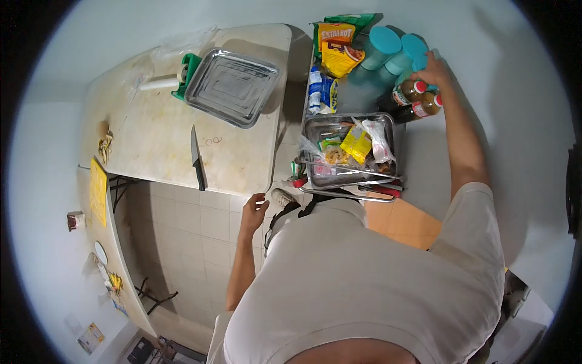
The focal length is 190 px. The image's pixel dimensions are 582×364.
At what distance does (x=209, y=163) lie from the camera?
704 mm

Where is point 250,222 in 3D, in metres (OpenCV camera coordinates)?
(-0.128, 0.094, 0.521)

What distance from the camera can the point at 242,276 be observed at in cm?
45.1

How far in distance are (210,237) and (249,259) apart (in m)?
1.35

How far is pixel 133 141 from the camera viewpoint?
68.7 centimetres

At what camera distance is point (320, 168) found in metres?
0.67

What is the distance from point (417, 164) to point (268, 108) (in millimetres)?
596

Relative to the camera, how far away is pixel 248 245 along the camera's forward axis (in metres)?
0.50

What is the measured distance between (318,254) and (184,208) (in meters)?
1.67

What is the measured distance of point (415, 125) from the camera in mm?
607

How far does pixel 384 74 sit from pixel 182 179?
0.98m

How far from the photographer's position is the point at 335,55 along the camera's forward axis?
479mm

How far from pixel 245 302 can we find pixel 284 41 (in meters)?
0.82

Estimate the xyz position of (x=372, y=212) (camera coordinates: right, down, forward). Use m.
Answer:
(0.651, 0.190, 1.472)

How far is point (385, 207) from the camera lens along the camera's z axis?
1455 mm

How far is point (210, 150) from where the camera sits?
0.70 metres

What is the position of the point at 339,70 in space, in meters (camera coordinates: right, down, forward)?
(0.157, -0.424, 0.557)
